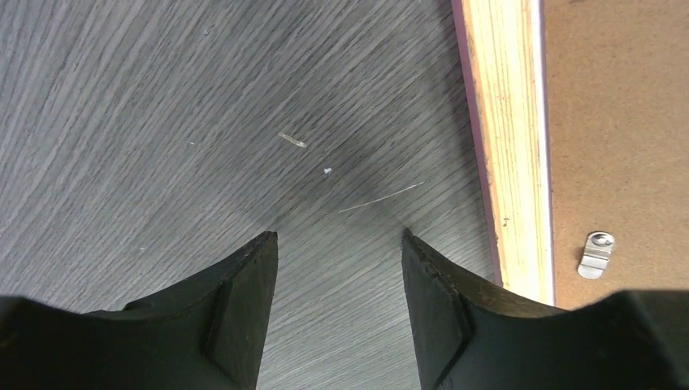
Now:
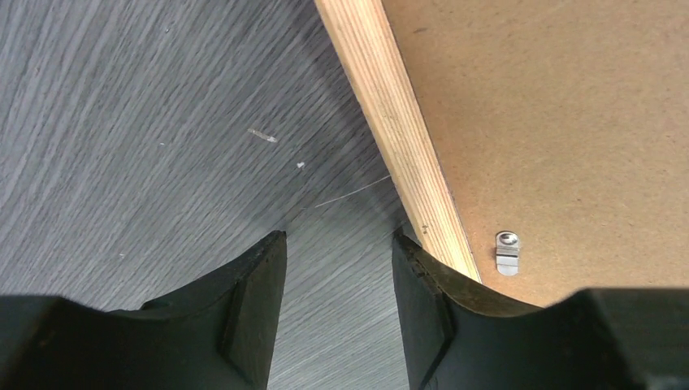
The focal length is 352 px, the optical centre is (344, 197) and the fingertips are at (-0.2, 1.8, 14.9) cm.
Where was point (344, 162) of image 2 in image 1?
[371, 170]
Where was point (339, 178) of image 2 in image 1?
[364, 185]
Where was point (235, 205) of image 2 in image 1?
[259, 206]
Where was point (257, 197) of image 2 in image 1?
[281, 200]
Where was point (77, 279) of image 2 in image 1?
[96, 269]
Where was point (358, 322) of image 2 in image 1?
[370, 327]
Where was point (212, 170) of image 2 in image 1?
[239, 171]
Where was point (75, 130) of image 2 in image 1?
[107, 125]
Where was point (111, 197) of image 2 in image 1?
[137, 192]
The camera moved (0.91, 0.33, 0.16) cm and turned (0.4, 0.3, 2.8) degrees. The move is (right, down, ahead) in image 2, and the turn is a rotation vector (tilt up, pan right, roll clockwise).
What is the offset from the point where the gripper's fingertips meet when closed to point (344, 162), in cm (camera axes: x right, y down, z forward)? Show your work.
In image 1: (371, 170)
Lens distortion: small
With the camera's turn undone = (371, 170) rotated by (-0.4, -0.3, -2.8) degrees = (368, 171)
Disparity in x = 368 − 344 = 24 px
Pixels from centre = 368 − 344 = 24 px
Depth = (focal length × move right − pixels from centre × move ahead) / disparity = (352 × 0.91 − 24 × 0.16) / 24 = (320.32 − 3.84) / 24 = 316.48 / 24 = 13.2 cm
Right of the camera = (x − centre x) × depth / focal length = (344 − 344) × 13.2 / 352 = 0.0 cm
Down from the camera = (y − centre y) × depth / focal length = (162 − 197) × 13.2 / 352 = -1.3 cm
From the fingertips = (right, down, depth) − fingertips = (0.0, -1.3, 13.2) − (-0.2, 1.8, 14.9) = (0.2, -3.1, -1.7) cm
If I closed now, would that point be between the fingertips? no
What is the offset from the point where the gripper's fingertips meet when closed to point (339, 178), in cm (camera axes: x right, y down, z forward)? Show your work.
In image 1: (364, 185)
Lens distortion: small
With the camera's turn undone = (364, 185) rotated by (-0.4, -0.3, -2.8) degrees = (362, 187)
Disparity in x = 362 − 339 = 23 px
Pixels from centre = 362 − 344 = 18 px
Depth = (focal length × move right − pixels from centre × move ahead) / disparity = (352 × 0.91 − 18 × 0.16) / 23 = (320.32 − 2.88) / 23 = 317.44 / 23 = 13.8 cm
Right of the camera = (x − centre x) × depth / focal length = (339 − 344) × 13.8 / 352 = -0.2 cm
Down from the camera = (y − centre y) × depth / focal length = (178 − 197) × 13.8 / 352 = -0.7 cm
From the fingertips = (right, down, depth) − fingertips = (-0.2, -0.7, 13.8) − (-0.2, 1.8, 14.9) = (0.0, -2.5, -1.1) cm
If I closed now, would that point be between the fingertips? no
